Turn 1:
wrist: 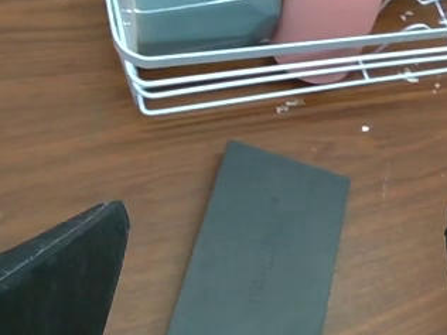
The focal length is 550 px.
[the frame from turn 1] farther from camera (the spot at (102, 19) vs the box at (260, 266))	spot at (102, 19)
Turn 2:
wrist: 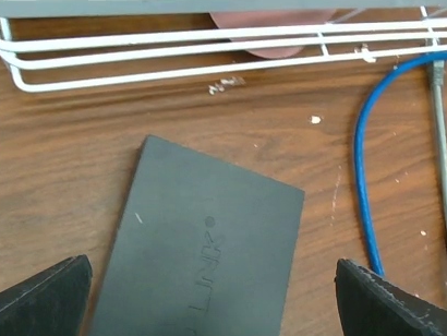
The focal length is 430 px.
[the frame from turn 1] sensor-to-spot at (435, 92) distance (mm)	497
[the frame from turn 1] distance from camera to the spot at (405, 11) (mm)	521
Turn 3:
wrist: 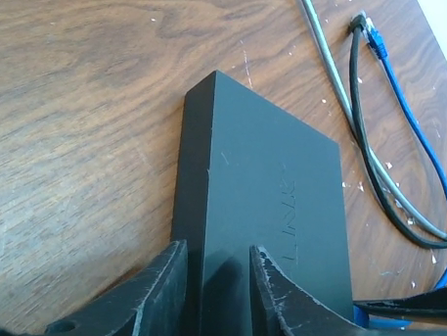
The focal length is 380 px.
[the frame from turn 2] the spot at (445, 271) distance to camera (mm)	312
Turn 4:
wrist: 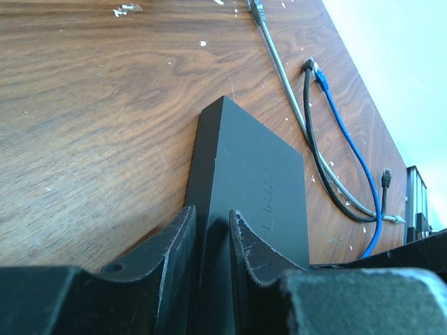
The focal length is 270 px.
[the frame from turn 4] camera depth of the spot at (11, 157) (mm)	114
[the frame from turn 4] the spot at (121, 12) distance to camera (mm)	183
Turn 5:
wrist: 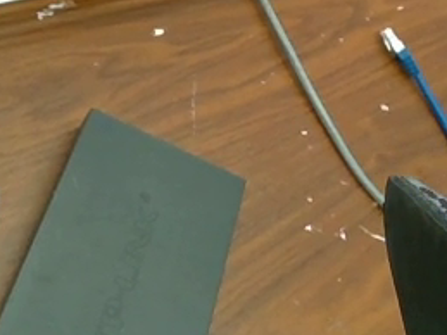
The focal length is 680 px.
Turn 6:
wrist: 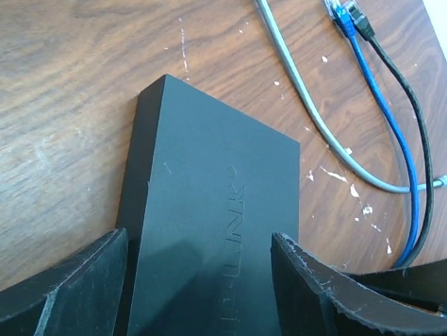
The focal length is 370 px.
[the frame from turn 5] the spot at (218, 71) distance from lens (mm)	450
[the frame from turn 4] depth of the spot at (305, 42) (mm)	436
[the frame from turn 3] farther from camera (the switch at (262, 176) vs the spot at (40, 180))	switch at (262, 176)
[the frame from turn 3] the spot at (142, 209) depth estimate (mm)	160
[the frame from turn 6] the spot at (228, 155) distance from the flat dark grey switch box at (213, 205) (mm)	28
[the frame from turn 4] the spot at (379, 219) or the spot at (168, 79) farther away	spot at (379, 219)
